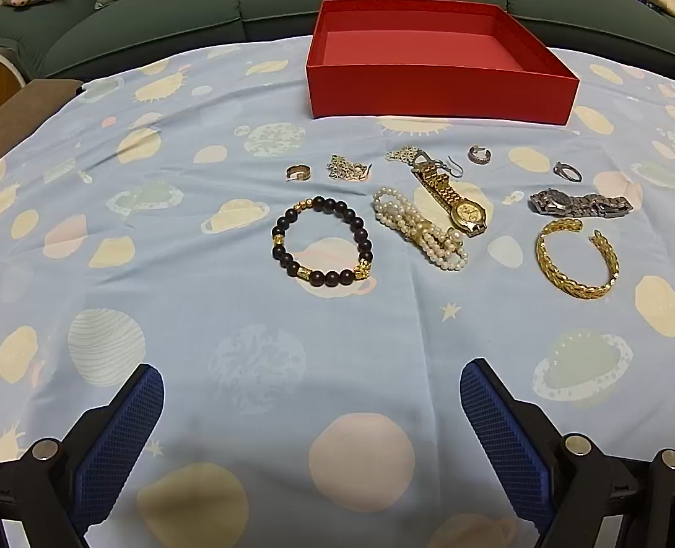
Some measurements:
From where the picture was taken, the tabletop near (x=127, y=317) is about 20 cm away.
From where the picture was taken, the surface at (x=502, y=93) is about 28 cm away.
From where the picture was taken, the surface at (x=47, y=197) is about 29 cm away.
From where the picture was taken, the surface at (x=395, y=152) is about 28 cm away.
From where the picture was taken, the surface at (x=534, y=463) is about 7 cm away.
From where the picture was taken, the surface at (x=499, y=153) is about 27 cm away.
